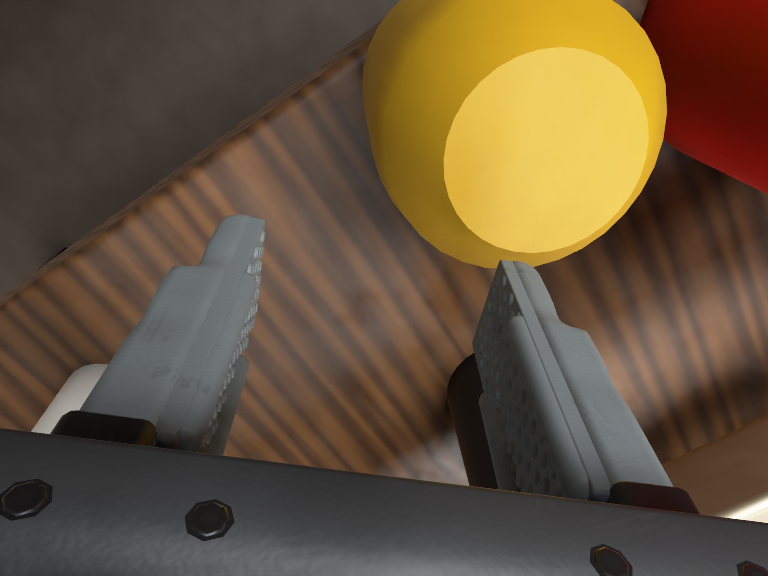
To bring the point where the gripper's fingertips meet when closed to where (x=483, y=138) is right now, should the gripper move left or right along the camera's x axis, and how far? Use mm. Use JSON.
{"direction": "right", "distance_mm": 29}

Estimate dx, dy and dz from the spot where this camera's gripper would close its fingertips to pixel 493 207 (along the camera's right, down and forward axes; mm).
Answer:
(33, -22, 7)

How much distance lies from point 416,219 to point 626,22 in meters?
0.08

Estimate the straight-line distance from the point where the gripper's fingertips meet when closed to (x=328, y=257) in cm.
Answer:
15.7

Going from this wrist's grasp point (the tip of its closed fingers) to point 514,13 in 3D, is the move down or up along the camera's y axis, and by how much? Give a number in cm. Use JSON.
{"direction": "up", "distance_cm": 7.0}

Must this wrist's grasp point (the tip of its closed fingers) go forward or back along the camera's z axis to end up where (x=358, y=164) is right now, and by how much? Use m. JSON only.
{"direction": "forward", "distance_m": 0.131}

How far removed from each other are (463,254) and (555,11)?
0.07m

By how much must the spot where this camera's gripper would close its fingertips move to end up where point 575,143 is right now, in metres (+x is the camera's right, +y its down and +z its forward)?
(0.054, -0.038, 0.000)

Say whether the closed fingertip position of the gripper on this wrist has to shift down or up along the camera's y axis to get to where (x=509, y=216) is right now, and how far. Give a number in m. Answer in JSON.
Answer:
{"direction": "up", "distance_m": 0.019}

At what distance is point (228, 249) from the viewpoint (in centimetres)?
12.5

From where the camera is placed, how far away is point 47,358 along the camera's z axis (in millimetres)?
325

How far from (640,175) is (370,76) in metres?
0.10

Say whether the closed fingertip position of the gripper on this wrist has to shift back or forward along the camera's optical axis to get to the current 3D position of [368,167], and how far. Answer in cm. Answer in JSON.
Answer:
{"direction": "forward", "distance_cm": 13.2}

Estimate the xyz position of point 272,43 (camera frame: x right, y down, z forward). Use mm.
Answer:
(-184, -402, 942)

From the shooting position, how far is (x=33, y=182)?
3.354 ft

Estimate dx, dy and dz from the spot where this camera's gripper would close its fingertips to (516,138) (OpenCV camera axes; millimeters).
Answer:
(38, -39, -1)

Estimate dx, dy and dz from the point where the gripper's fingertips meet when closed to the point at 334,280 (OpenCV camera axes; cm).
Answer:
(-2.5, -0.3, 16.0)

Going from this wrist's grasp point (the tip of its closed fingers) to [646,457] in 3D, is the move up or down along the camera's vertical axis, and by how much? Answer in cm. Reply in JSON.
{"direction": "down", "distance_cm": 2.8}

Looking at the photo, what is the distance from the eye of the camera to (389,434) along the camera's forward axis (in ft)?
1.21

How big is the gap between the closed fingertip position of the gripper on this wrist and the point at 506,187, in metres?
0.04
